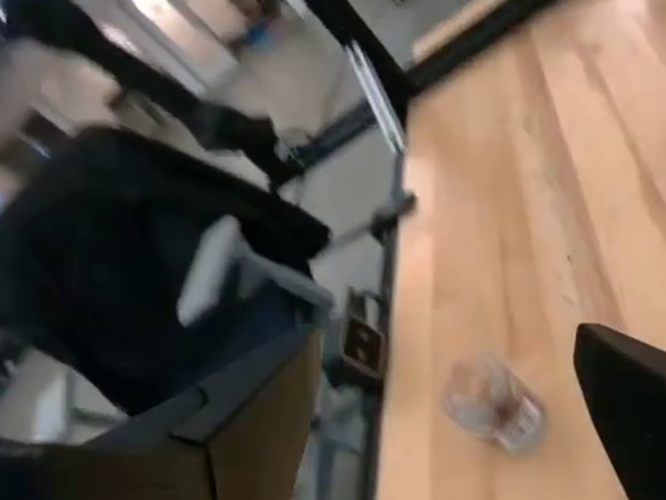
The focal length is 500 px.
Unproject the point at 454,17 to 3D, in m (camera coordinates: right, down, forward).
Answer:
(0.180, -0.342, 0.716)

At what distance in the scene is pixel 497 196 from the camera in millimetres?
428

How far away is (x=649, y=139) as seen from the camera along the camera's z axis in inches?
13.31

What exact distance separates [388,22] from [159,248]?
3.396 m

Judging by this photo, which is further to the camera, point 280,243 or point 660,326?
point 280,243

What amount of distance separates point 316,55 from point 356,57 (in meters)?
4.070

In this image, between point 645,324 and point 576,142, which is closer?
point 645,324

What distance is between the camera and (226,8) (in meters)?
5.123

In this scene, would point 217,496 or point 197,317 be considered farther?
point 197,317

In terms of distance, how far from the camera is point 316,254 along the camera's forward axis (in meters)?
1.383

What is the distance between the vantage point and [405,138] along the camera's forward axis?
63.7 cm

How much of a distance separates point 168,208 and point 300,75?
361.6cm

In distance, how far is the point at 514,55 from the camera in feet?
1.840

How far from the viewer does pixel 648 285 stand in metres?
0.273

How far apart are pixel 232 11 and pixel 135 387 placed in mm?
4710

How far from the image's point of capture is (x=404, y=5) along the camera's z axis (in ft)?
12.932

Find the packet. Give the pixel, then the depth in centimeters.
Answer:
(495,407), 26.7 centimeters

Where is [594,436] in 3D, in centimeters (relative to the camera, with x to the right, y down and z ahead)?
(14.0, 10.0, 24.6)
